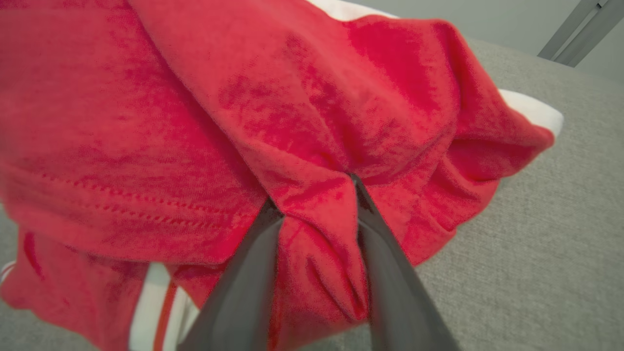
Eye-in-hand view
For this image, determine the depth of the garment at <195, 121>. (in centimeters) No need to be exact. Write numbers in words. Nine centimetres.
How far back from the lens is the spot at <316, 321>? (in centimeters) No need to be exact. Write numbers in words. Eight centimetres.
How far does the camera sit from the spot at <386, 254>? (in centimeters) No need to be exact. Write numbers in words. Seven centimetres.
What's the distance to the spot at <365, 67> from the camera position? (in centimeters) No need to be exact. Write numbers in words. Eleven centimetres.
Judging from the image, how far is the spot at <369, 177> from the garment at <195, 121>? (in centimeters) No need to be exact. Write numbers in words. Seven centimetres.
How far into the scene is the spot at <171, 258>, counting from the camera? (in centimeters) No need to be exact. Write numbers in words. Nine centimetres.
